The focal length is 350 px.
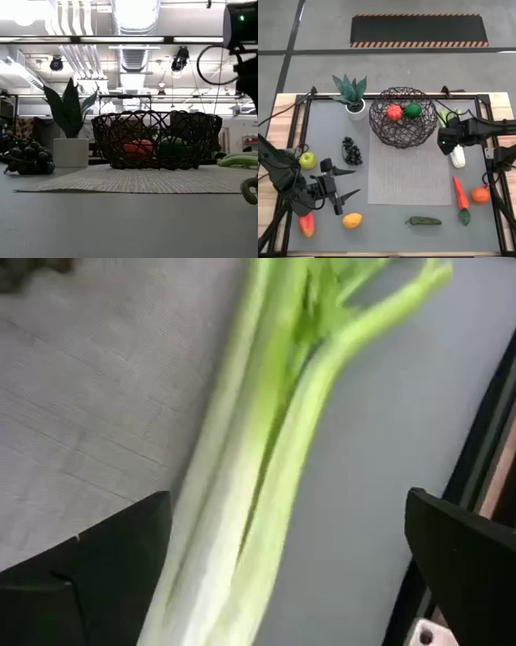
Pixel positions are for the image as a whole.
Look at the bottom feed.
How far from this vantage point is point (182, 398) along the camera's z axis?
19.6cm

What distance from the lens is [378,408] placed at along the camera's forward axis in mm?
228

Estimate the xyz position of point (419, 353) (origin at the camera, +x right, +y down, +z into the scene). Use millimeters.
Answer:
(110, -67, 236)

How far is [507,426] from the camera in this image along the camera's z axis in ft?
0.799

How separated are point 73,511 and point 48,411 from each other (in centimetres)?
5.3

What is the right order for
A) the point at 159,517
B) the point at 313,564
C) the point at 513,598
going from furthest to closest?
the point at 313,564 → the point at 159,517 → the point at 513,598

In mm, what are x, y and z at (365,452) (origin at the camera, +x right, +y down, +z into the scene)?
(70, 0, 226)

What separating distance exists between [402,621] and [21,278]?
29.4 cm

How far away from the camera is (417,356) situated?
235 millimetres

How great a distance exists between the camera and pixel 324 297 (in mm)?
193

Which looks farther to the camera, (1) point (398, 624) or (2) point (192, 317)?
(1) point (398, 624)

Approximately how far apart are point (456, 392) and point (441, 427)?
0.028 m

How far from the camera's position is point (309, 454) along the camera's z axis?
0.215 m

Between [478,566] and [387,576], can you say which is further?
[387,576]

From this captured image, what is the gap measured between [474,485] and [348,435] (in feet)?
0.320

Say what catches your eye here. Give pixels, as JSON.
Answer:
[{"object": "leek", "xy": [264, 452]}]

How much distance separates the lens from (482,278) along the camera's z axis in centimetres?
25.0

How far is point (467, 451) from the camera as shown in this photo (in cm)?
24.3
